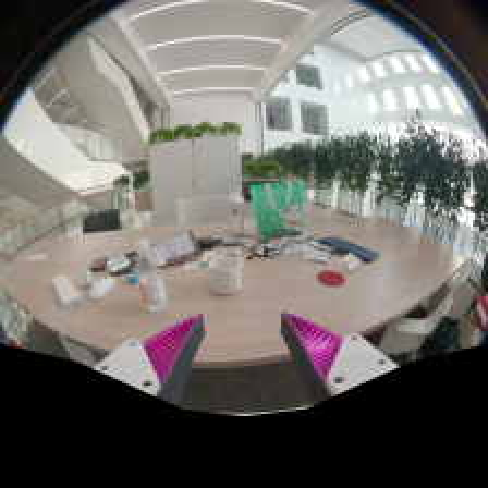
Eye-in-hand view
The true width of the green tote bag is 23.5 cm.
In this image, the depth of the red disc is roughly 53.1 cm.
Measured in 3D, the distance from the red disc at column 332, row 277 to the white computer mouse at column 103, row 286 is 69.9 cm.
